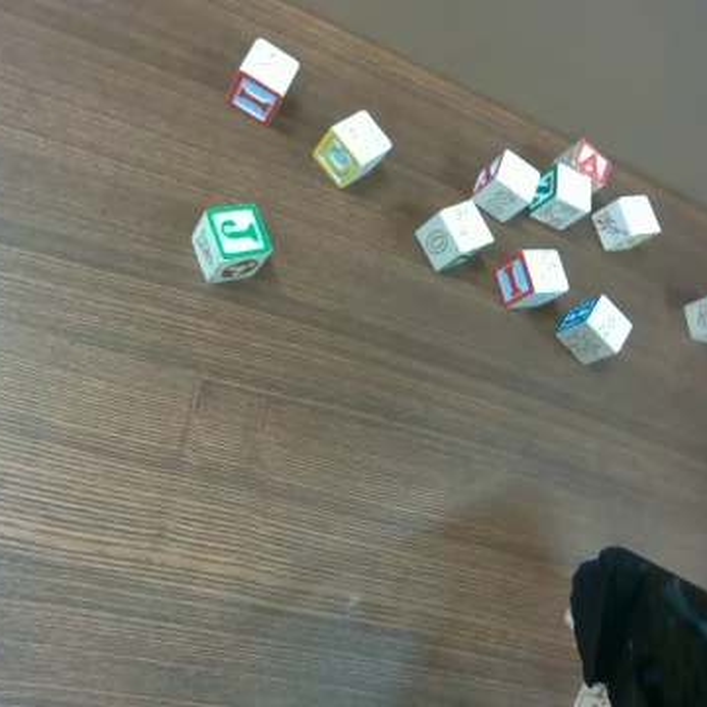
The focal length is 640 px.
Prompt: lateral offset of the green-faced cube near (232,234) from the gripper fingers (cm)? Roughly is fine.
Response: left: 3

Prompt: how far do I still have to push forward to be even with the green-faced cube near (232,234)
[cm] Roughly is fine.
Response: 25

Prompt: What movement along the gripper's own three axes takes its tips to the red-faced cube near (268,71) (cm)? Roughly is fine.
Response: left: 1, up: 6, forward: 34

